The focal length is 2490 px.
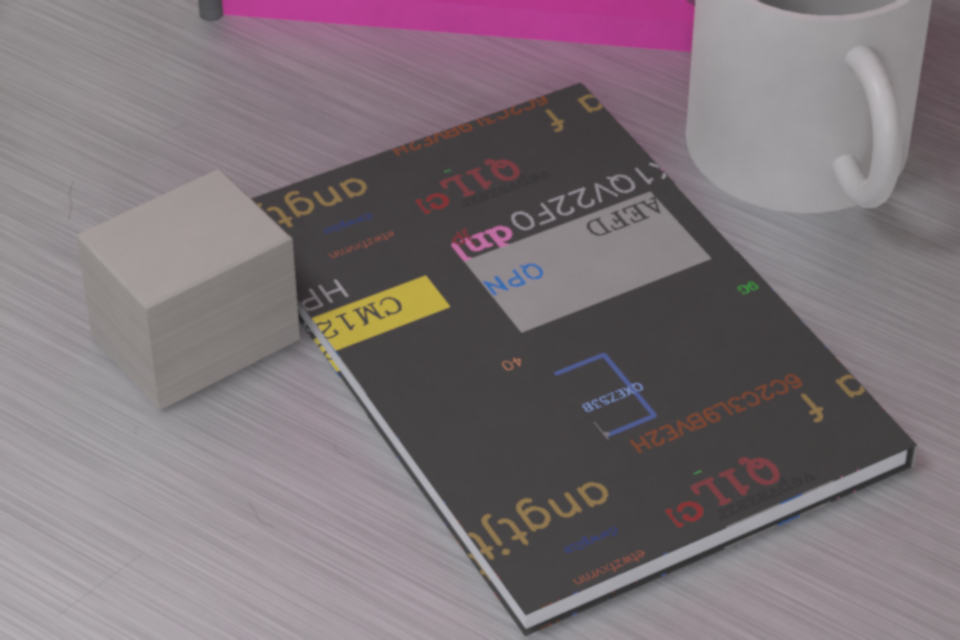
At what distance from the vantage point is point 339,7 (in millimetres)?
1008

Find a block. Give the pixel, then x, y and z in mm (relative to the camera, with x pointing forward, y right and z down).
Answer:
(189, 287), at (829, -97, -11)

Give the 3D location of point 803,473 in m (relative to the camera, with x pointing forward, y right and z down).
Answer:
(0.820, 0.107, 0.051)

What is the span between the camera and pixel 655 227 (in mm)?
907

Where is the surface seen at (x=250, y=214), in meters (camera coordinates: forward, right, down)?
(0.854, -0.079, -0.036)

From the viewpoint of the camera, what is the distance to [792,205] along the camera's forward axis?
36.54 inches

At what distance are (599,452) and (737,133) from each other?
6.06 inches

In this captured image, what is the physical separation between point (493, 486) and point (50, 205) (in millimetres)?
225

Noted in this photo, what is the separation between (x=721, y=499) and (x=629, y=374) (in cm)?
6.4

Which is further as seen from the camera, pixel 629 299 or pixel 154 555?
pixel 629 299

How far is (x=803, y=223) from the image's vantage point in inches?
36.46

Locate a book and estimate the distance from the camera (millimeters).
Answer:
[571, 355], 860 millimeters

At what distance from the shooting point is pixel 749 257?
91.3 centimetres

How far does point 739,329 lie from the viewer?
34.22 inches

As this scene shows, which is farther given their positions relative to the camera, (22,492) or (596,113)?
(596,113)

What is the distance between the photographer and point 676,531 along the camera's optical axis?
802 millimetres

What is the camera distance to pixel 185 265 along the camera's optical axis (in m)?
0.836

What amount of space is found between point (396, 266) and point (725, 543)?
16.5 centimetres

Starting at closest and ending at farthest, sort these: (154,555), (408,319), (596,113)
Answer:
(154,555) < (408,319) < (596,113)
